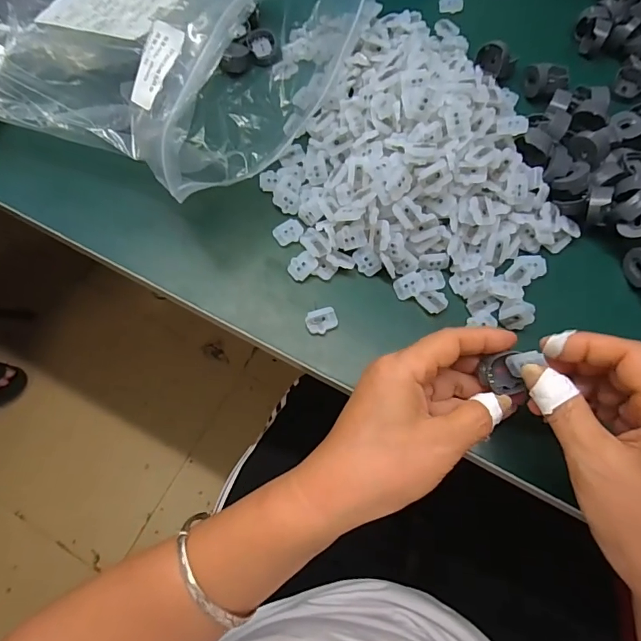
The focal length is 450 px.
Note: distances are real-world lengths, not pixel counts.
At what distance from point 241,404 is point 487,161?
0.871 m

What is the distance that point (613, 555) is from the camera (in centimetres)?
21.2

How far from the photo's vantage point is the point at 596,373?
248mm

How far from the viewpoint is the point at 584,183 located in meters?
0.334

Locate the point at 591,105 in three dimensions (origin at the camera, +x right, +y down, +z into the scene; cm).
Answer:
(22.1, -17.5, 36.4)

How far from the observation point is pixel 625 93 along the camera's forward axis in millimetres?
396

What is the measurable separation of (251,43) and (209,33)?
15.9 cm

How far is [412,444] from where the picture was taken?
21.9 centimetres

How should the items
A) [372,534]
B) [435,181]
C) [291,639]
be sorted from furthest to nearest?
[372,534] > [291,639] > [435,181]

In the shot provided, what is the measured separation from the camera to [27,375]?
1.046 meters

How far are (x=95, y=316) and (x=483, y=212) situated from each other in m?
0.989

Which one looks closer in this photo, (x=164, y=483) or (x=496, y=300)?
(x=496, y=300)

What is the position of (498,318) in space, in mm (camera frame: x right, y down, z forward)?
(127, -2, 318)

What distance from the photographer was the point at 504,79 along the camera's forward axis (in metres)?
0.401

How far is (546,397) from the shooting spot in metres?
0.245

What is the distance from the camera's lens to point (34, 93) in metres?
0.360

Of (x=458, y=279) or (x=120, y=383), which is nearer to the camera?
(x=458, y=279)

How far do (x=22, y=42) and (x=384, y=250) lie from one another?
343 millimetres

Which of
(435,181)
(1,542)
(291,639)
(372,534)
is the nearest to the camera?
(435,181)

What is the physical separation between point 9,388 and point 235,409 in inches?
20.24

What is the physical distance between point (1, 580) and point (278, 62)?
1141 millimetres

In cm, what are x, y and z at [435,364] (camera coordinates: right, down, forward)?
(6.2, 2.4, 24.2)
